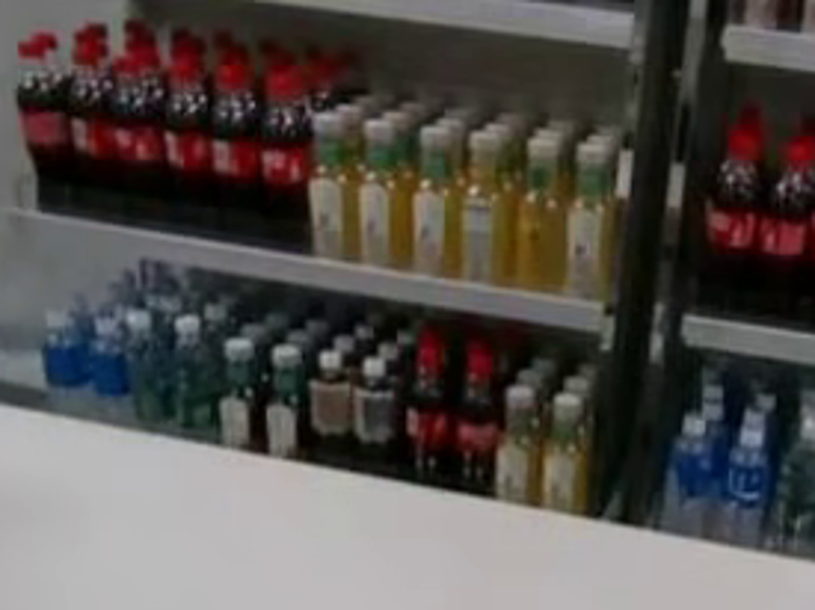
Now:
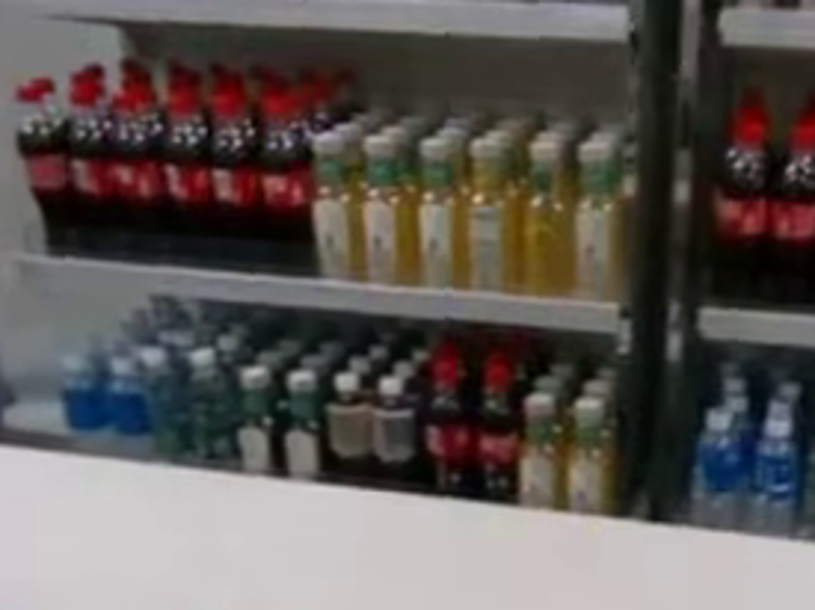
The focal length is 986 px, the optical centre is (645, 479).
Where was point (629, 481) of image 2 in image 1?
[603, 479]
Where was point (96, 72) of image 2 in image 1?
[100, 32]
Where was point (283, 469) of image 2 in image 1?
[261, 443]
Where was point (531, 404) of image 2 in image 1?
[512, 396]
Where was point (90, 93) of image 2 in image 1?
[93, 53]
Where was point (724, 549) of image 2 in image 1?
[698, 557]
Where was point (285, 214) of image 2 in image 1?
[282, 190]
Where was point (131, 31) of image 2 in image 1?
out of view
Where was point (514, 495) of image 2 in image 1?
[489, 486]
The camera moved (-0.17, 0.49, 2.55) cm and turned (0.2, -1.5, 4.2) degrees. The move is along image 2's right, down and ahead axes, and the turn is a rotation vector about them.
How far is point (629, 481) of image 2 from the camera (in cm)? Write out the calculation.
Match in image 1: (603, 479)
Lens distortion: small
Corrected for the turn = (603, 479) rotated by (-0.2, 1.5, -4.2) degrees = (629, 485)
Parallax in y = 485 - 481 = 4 px, too small to triangulate
Depth ≈ 135.3 cm
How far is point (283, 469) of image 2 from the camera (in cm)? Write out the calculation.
Match in image 1: (261, 443)
Lens distortion: small
Corrected for the turn = (261, 443) rotated by (-0.2, 1.5, -4.2) degrees = (289, 474)
Parallax in x = 289 - 283 = 6 px, too small to triangulate
Depth ≈ 150.3 cm
